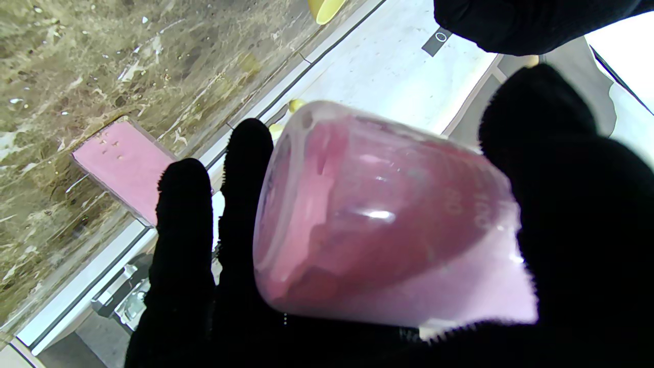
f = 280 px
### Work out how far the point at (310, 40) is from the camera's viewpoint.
55.3 centimetres

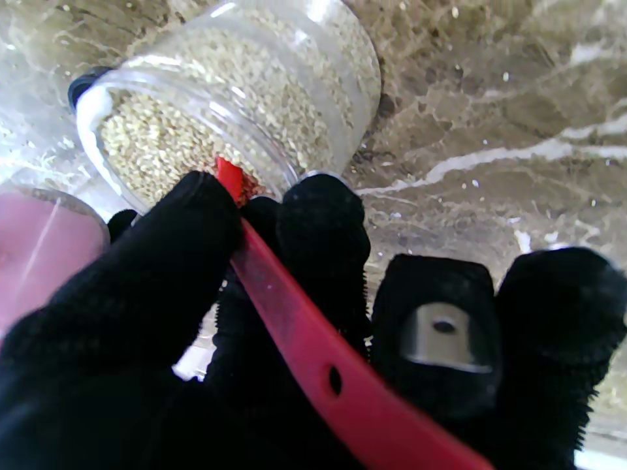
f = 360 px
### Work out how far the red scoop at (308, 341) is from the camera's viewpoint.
7.1 centimetres

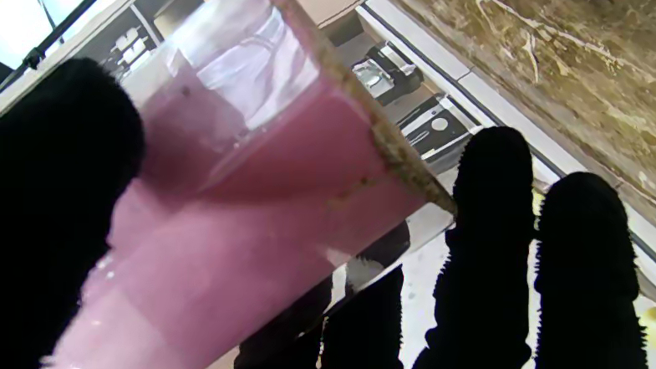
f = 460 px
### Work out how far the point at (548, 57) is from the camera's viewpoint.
38.2 centimetres

